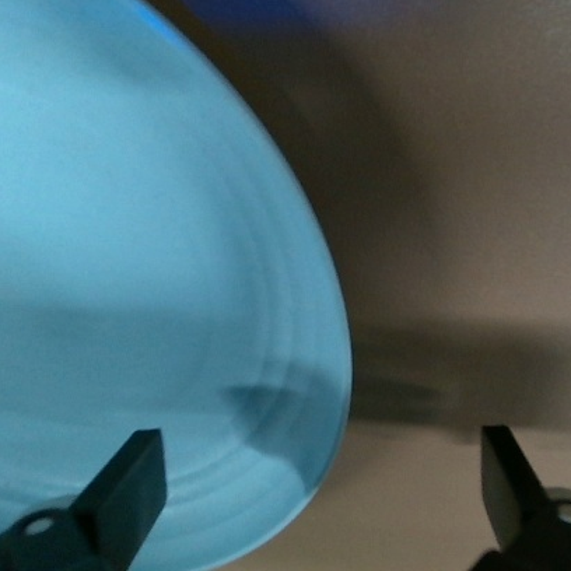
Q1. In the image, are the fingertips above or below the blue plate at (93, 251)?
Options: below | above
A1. below

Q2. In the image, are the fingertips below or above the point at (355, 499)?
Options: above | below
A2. above

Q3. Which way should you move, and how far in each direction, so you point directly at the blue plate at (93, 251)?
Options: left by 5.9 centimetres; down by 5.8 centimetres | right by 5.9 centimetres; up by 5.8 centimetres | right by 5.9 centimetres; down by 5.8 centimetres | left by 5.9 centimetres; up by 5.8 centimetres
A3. left by 5.9 centimetres; up by 5.8 centimetres

